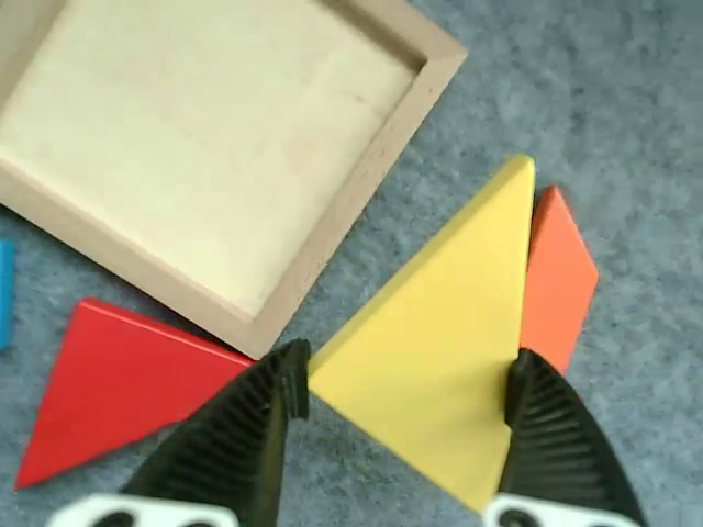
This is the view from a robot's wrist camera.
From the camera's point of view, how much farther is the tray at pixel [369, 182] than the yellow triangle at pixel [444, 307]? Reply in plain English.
Just about 4.7 centimeters.
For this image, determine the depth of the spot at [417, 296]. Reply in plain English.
It's roughly 11.3 centimeters from the lens.
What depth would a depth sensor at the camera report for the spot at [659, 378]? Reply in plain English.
18.2 centimeters.
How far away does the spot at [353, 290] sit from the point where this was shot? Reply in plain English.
It's 17.3 centimeters away.
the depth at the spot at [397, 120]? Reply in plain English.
It's roughly 16.0 centimeters from the lens.
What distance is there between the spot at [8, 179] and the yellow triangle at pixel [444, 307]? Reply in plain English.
~14.1 centimeters
